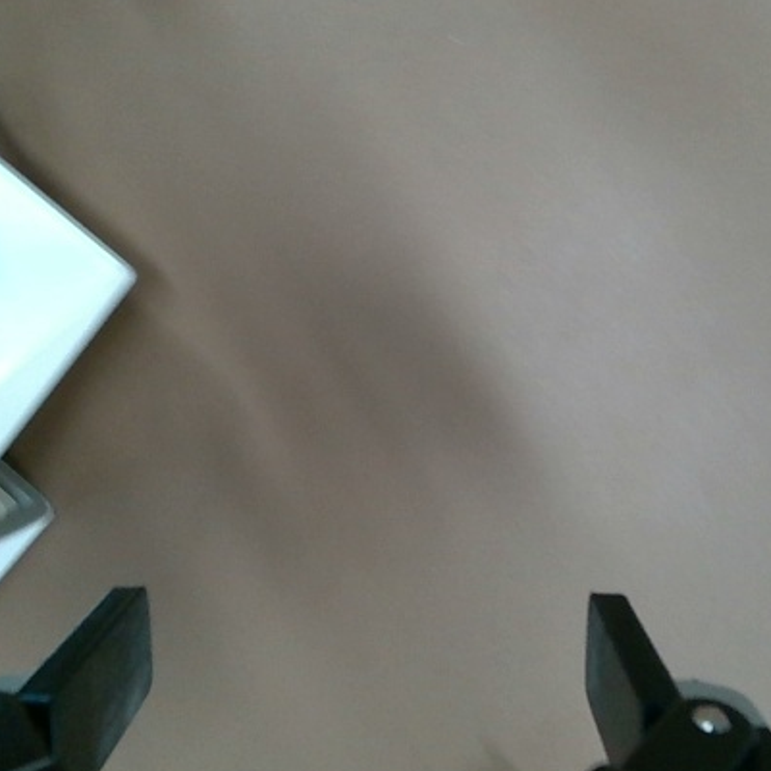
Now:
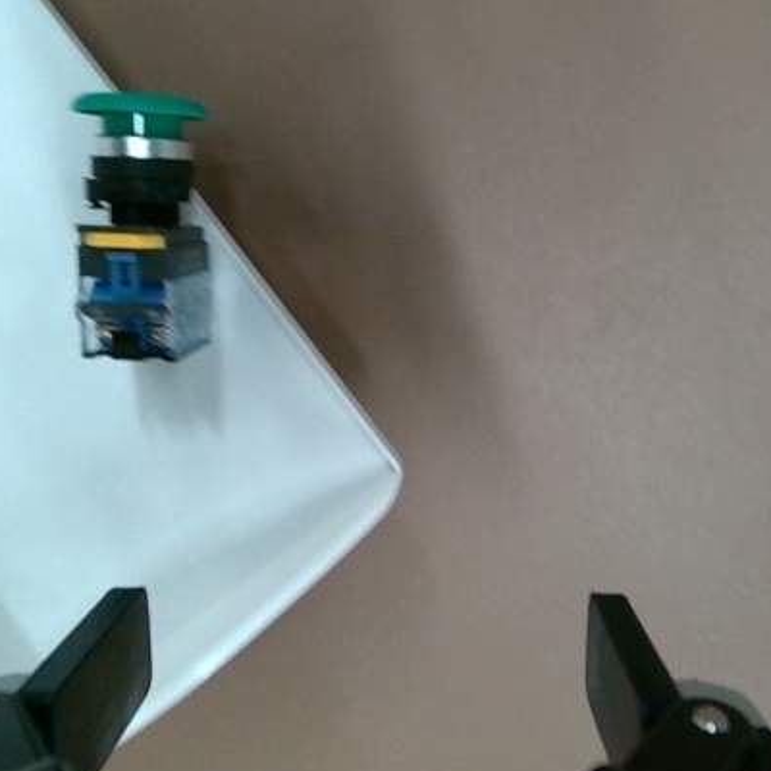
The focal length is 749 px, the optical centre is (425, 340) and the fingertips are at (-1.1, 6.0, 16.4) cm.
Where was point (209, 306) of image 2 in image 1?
out of view
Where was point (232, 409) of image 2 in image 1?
[0, 260]
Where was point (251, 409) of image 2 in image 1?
[15, 257]
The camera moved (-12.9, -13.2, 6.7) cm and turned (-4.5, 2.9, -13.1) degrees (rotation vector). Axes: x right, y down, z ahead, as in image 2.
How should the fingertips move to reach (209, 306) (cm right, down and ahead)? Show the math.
In image 1: out of view, so can't triangulate
Estimated depth ≈ 25.1 cm
Right of the camera = (x - centre x) * depth / focal length = (209 - 425) * 25.1 / 749 = -7.2 cm
Down from the camera = (y - centre y) * depth / focal length = (306 - 340) * 25.1 / 749 = -1.1 cm
From the fingertips = (right, down, depth) - fingertips = (-7.2, -1.1, 25.1) - (-1.1, 6.0, 16.4) = (-6.1, -7.1, 8.7) cm
Between the fingers? no
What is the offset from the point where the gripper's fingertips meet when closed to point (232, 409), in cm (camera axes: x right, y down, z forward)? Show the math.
In image 1: (0, 260)
Lens distortion: small
Without the rotation = (0, 260) rotated by (4.5, -2.9, 13.1) degrees = (-21, 93)
Disparity in y = 93 - 409 = -316 px
Pixels from centre = 93 - 340 = -247 px
Depth = (focal length * move down - pixels from centre * move ahead) / disparity = (749 * (-13.2) - (-247) * 6.7) / (-316) = (-9886.8 - (-1654.9)) / (-316) = -8231.9 / (-316) = 26.1 cm
Right of the camera = (x - centre x) * depth / focal length = (232 - 425) * 26.1 / 749 = -6.7 cm
Down from the camera = (y - centre y) * depth / focal length = (409 - 340) * 26.1 / 749 = 2.4 cm
From the fingertips = (right, down, depth) - fingertips = (-6.7, 2.4, 26.1) - (-1.1, 6.0, 16.4) = (-5.6, -3.6, 9.7) cm
Between the fingers? no
